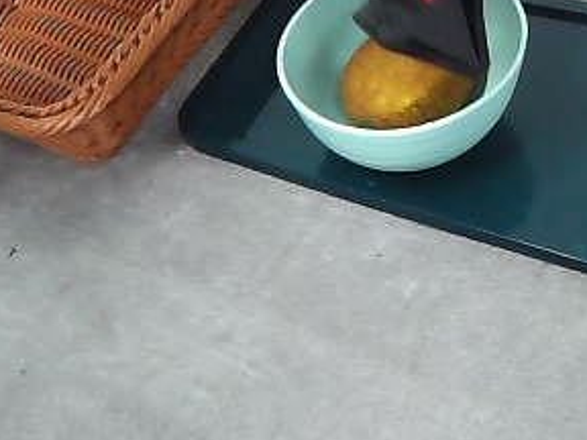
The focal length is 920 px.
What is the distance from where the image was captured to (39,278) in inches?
18.80

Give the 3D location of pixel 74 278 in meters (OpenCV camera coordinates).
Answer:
(-0.112, 0.030, 0.473)

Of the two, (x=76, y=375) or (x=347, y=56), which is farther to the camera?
(x=347, y=56)

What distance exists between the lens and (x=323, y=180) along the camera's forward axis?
0.472 m

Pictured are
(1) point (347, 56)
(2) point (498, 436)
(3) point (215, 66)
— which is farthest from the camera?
(3) point (215, 66)

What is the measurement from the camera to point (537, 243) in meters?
0.422

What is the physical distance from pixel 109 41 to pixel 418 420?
0.309 meters

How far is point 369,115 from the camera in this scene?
446mm

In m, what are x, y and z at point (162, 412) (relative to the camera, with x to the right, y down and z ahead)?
(-0.060, 0.087, 0.414)

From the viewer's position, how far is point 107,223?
0.491m

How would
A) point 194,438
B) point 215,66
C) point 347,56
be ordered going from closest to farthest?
point 194,438 → point 347,56 → point 215,66

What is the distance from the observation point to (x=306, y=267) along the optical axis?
17.60 inches

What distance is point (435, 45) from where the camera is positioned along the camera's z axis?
419 millimetres

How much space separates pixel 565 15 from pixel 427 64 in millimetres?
119

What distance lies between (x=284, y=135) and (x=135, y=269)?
0.108 metres

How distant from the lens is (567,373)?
0.385 meters

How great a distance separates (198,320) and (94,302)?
0.189ft

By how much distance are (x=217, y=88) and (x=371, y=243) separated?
0.475ft

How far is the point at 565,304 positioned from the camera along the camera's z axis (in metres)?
0.405

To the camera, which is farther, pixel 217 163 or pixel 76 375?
pixel 217 163

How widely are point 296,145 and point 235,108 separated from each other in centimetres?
4.8

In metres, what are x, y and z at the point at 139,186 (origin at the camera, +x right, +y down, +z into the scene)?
(-0.083, -0.018, 0.503)
